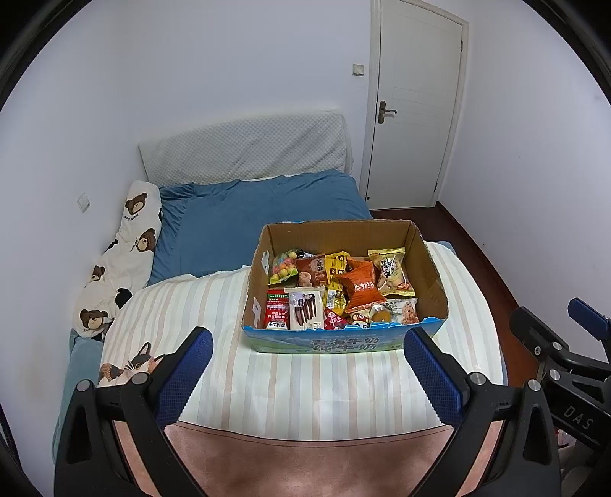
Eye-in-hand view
Which is at a greater distance from the camera, the surface at (218,201) or the striped blanket near (298,382)?

The surface at (218,201).

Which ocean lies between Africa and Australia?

The Indian Ocean lies between Africa and Australia.

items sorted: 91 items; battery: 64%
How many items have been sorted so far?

So far, 91 items have been sorted.

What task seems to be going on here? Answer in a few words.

Picking or packing snacks

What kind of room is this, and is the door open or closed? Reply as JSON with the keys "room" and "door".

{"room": "bedroom", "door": "closed"}

Let me know the depth of the white door near (414,103). Answer in centimetres.

139.8 centimeters.

What's the z-distance of the spot near (391,273) from the camera? Answer in centimetres.

47.3 centimeters.

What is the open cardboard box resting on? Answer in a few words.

A striped cover on the bed

